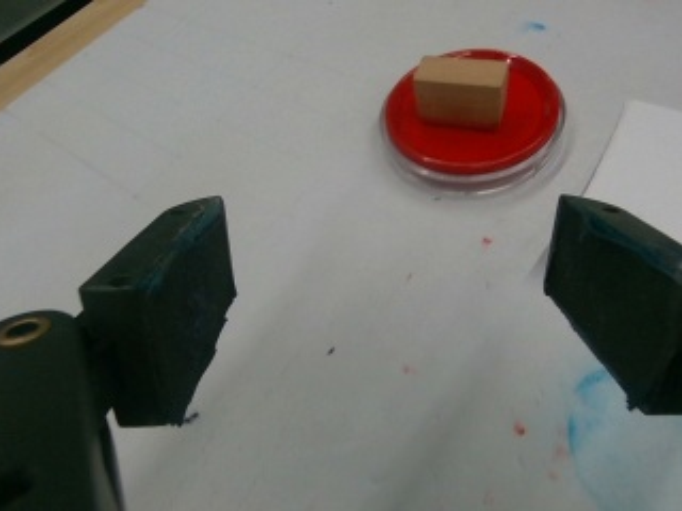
Q: What depth would a depth sensor at the camera report for pixel (670, 260)? Reply in plain English.
A: Depth: 7.4 cm.
Q: Depth of pixel (346, 81) from the viewer? Reply in plain English.
A: Approximately 24.9 cm.
Q: Please tell me the depth of pixel (303, 299) as seen from the camera. Reply in plain English.
A: Estimated at 18.5 cm.
